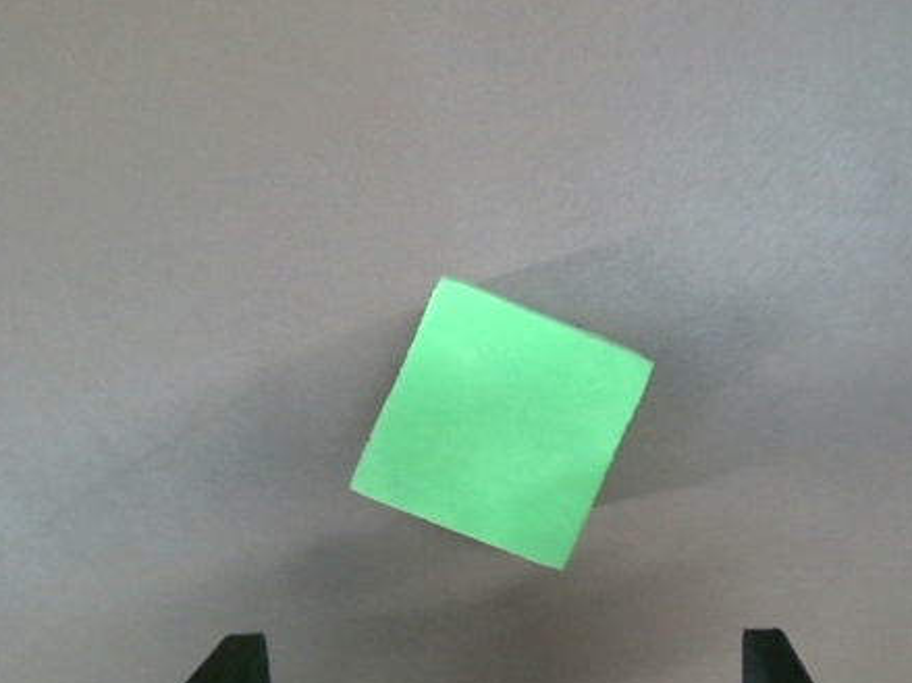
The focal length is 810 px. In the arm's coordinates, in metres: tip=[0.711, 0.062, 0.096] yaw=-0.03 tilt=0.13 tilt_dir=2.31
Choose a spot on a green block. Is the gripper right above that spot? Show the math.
Green block: pixel (507, 410)
Spot straight below the gripper: (553, 523)
Offset right in the image ~ -0.005 m
Offset up in the image ~ 0.044 m
Image right, in the arm's axes = (cos(yaw), sin(yaw)) = (cos(-0.03), sin(-0.03)) = (1.000, -0.030)
Image up, in the arm's axes = (-sin(yaw), cos(yaw)) = (0.030, 1.000)
Move = offset right * image right + offset up * image up = -0.005 * (1.000, -0.030) + 0.044 * (0.030, 1.000) = (-0.004, 0.044) m
Target = tip + move = (0.711, 0.062) + (-0.004, 0.044) = (0.707, 0.106) m
Length of the move = sqrt((-0.004)**2 + 0.044**2) = 0.044 m
Lined up (within 0.02 m)? 0.044 >= 0.02, so no
